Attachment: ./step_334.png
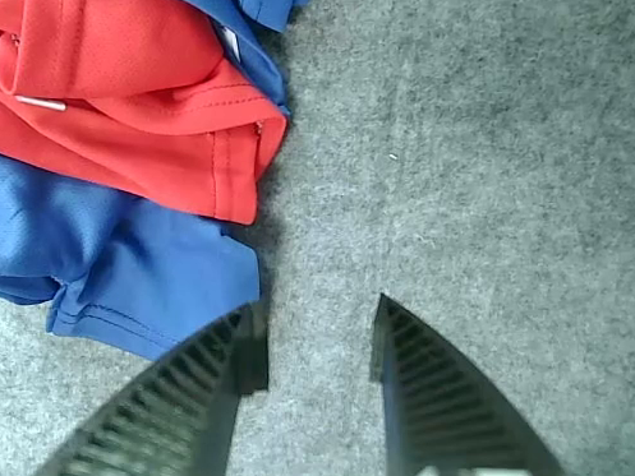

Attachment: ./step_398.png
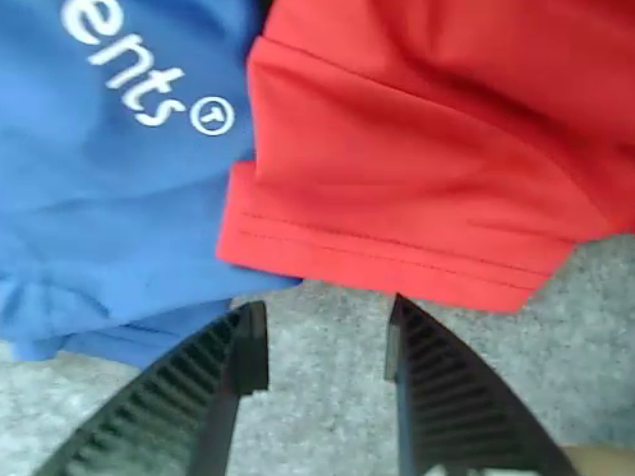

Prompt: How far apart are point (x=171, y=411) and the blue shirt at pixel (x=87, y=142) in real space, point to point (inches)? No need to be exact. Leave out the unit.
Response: 4

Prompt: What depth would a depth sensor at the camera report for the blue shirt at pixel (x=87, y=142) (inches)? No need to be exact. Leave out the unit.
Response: 7

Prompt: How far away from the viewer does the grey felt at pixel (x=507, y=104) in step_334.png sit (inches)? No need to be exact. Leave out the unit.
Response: 9

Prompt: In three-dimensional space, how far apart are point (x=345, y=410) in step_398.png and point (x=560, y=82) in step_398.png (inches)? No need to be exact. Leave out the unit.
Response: 6

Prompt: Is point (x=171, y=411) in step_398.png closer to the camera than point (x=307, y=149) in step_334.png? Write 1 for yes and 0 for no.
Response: 1

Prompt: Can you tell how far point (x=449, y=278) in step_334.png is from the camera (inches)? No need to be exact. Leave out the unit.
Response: 10

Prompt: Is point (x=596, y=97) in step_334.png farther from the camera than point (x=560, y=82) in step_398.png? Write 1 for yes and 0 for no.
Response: 1

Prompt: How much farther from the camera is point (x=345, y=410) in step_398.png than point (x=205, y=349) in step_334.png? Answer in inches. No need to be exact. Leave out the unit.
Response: 4

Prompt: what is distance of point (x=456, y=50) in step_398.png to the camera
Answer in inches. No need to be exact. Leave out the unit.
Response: 6

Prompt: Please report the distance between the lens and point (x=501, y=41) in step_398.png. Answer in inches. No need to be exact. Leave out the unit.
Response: 6

